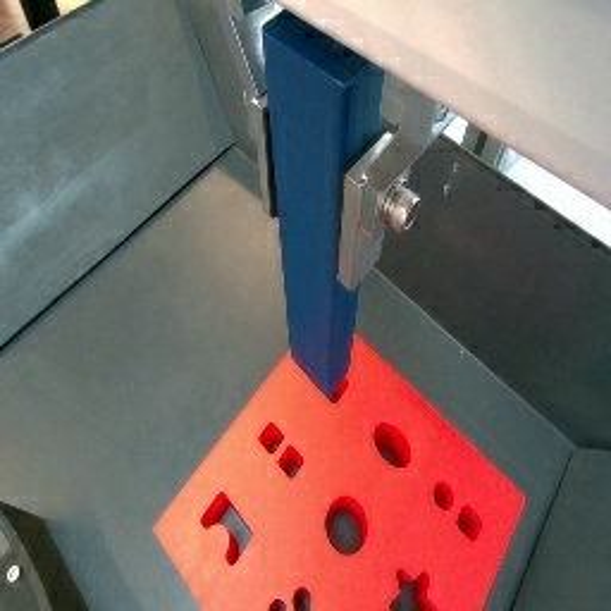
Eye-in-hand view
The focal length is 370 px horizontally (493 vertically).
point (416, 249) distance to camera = 42 centimetres
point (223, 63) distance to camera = 51 centimetres
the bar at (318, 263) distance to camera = 15 centimetres
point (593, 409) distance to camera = 35 centimetres
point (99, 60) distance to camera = 48 centimetres
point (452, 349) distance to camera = 44 centimetres
